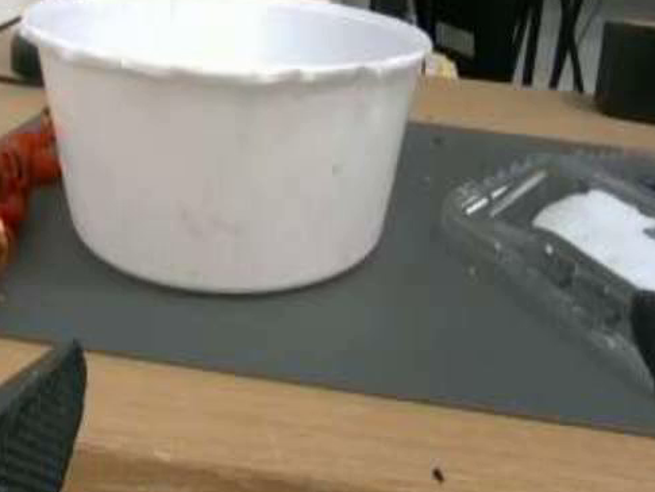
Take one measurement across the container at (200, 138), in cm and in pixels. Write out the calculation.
Physical span ≈ 17.3 cm
Opposite edges: (56, 123), (397, 160)
Span in pixels = sqrt((397 - 56)^2 + (160 - 123)^2) = 343 px
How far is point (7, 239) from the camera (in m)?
0.322
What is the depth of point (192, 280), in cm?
32.6
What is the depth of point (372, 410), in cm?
26.8
